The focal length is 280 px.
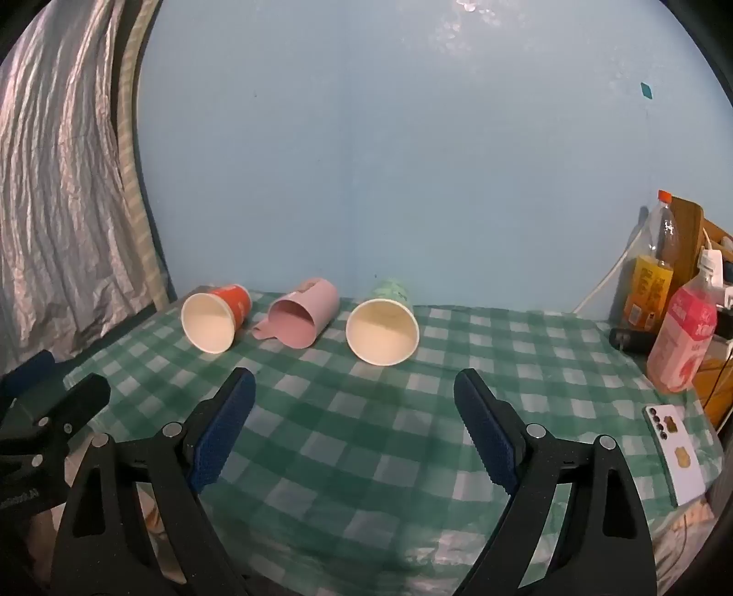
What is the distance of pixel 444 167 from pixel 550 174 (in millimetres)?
177

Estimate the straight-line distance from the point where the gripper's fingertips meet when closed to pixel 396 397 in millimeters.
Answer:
181

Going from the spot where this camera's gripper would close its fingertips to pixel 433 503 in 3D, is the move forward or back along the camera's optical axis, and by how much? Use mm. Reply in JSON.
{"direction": "forward", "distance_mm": 44}

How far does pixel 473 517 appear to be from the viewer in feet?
0.509

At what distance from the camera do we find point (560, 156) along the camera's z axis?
0.314m

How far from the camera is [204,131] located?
1.464 feet

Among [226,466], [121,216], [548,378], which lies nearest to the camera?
[226,466]

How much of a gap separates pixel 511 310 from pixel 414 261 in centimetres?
19.8

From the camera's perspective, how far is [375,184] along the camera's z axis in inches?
16.62

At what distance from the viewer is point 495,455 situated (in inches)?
2.63

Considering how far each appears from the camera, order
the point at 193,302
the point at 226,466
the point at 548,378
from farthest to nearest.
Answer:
the point at 193,302
the point at 548,378
the point at 226,466

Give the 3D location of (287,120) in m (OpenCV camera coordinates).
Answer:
(-0.117, -0.305, 0.406)

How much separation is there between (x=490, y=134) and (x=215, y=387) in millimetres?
511

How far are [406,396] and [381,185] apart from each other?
1.024 ft

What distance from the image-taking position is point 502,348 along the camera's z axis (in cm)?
35.9

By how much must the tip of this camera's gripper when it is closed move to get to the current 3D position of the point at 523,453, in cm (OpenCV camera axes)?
(4.5, 0.6, -7.0)

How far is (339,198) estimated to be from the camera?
1.466 ft

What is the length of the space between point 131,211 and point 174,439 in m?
0.697

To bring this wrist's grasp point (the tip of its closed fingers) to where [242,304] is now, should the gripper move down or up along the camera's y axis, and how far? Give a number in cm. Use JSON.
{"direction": "up", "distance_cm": 2.8}

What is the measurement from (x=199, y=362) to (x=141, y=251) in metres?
0.400

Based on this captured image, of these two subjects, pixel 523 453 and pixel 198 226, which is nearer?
pixel 523 453

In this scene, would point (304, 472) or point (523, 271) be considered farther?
point (523, 271)

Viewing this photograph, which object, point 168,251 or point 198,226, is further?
point 168,251

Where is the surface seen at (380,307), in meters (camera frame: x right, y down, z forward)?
(0.029, 0.010, 0.341)

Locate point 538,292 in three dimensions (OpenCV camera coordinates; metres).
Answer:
(0.319, -0.010, 0.420)

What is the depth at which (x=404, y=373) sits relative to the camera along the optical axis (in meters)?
0.325

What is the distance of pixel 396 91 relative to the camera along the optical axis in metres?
0.347
